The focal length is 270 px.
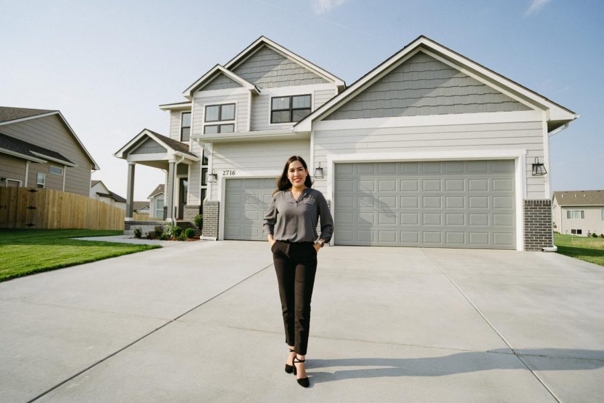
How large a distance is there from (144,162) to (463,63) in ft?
42.4

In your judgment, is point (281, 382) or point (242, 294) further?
point (242, 294)

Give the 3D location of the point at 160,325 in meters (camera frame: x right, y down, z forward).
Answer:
(-1.37, 1.20, 2.64)

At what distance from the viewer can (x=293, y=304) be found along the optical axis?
2123 mm

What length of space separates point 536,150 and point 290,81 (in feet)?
31.5

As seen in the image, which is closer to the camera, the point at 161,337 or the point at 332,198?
the point at 161,337

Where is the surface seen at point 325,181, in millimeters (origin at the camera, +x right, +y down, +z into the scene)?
(775, -644, 8875)

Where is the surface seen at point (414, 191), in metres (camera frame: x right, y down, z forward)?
(3.43, -0.30, 8.34)

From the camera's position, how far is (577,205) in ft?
113

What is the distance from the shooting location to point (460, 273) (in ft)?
16.1

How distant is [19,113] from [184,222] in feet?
43.2

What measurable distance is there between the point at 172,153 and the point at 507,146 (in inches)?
463

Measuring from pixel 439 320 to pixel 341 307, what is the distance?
1.03m

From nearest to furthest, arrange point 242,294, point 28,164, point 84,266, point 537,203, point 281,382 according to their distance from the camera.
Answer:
point 281,382
point 242,294
point 84,266
point 537,203
point 28,164

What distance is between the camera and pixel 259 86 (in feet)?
42.5

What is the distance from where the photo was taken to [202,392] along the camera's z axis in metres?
1.65

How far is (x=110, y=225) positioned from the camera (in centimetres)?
1684

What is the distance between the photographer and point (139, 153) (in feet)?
38.0

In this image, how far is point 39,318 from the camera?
9.11 feet

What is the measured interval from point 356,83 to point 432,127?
106 inches

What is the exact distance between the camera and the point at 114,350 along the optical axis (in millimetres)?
2156

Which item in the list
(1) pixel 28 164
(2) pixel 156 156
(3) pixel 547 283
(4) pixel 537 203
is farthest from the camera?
(1) pixel 28 164

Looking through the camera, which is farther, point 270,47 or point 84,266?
point 270,47
